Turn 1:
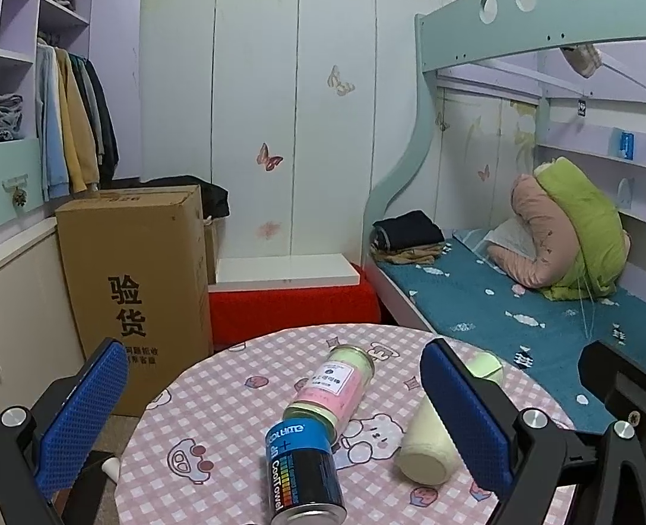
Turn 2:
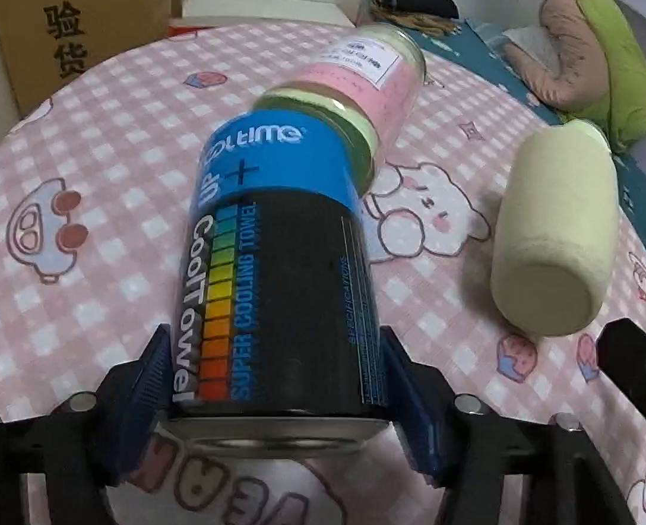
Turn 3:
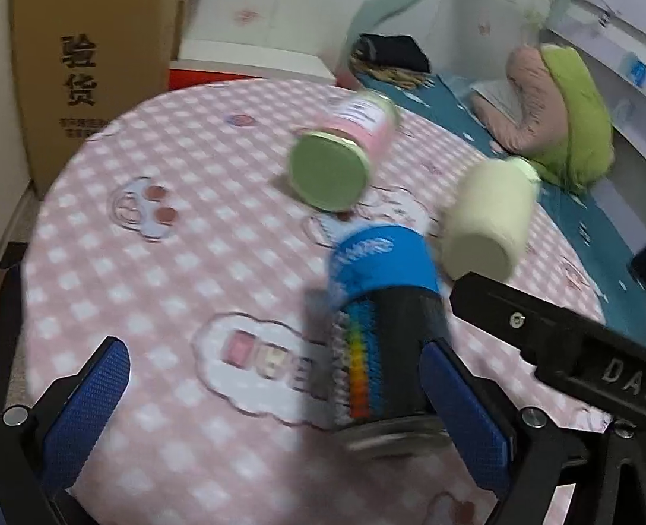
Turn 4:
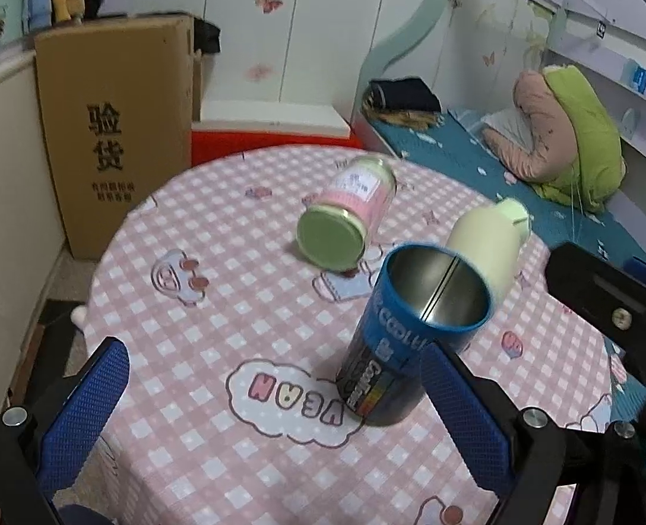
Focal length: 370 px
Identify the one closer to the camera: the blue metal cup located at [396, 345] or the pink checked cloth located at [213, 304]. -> The blue metal cup.
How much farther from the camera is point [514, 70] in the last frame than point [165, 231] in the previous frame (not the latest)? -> 150 cm.
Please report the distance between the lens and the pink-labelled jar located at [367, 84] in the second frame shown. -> About 15 cm.
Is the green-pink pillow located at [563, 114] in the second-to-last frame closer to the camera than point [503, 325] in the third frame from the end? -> No.
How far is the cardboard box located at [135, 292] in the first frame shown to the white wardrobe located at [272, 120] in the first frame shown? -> About 103 cm.
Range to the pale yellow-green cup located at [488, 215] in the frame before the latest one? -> About 25 cm.
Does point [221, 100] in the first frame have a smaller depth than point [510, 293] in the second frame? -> No.
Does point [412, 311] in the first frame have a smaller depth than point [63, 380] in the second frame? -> No.
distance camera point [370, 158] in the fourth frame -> About 40 cm.
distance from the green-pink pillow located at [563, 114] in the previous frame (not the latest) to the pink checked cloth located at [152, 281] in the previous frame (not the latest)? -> About 162 cm.
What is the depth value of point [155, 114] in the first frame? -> About 149 cm.
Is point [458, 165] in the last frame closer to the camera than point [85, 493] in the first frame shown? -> No.
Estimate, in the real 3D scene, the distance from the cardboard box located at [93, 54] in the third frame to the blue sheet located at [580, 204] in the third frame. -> About 188 cm.
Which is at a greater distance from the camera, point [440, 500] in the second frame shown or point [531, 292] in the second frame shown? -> Point [531, 292] in the second frame shown.
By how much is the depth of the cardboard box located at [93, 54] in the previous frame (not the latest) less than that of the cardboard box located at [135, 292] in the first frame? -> 33 cm.
